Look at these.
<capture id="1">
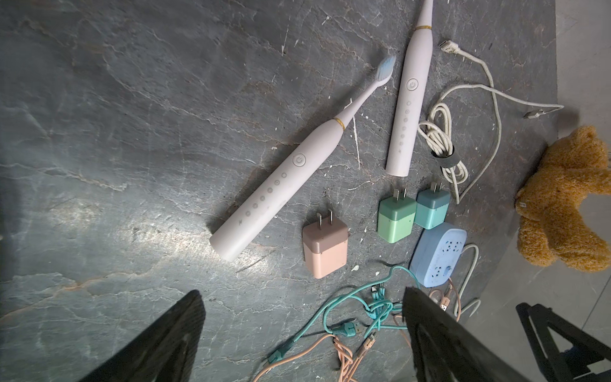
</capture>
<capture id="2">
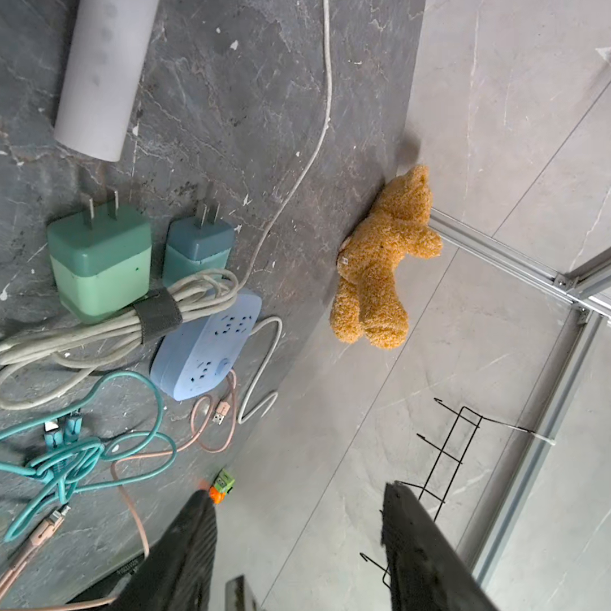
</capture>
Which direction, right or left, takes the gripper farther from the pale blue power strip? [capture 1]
left
